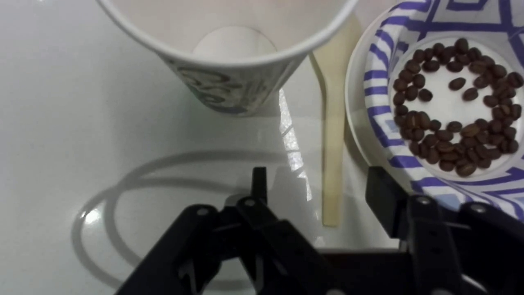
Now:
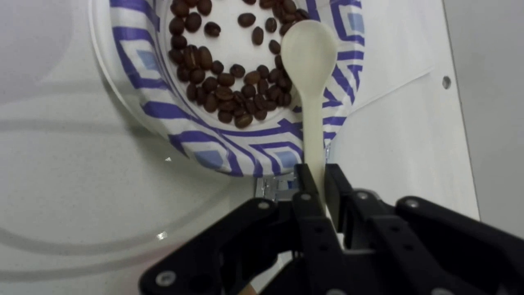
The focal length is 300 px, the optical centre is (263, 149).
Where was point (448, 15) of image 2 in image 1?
out of view
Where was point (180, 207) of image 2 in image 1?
hidden
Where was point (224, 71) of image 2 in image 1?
[441, 128]
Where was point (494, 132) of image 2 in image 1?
out of view
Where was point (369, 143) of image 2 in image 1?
out of view
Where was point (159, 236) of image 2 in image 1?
hidden
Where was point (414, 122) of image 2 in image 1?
out of view
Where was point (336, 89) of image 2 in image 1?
out of view
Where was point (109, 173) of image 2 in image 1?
[351, 216]
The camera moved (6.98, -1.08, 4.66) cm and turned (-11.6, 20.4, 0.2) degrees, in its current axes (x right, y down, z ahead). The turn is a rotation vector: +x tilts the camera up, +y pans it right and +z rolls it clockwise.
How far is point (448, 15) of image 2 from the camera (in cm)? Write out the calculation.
Match in image 1: out of view, so can't triangulate
Depth by eye ≈ 28.2 cm
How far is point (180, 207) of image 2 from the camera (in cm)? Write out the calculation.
Match in image 1: hidden, so can't triangulate
Depth by eye ≈ 18.6 cm
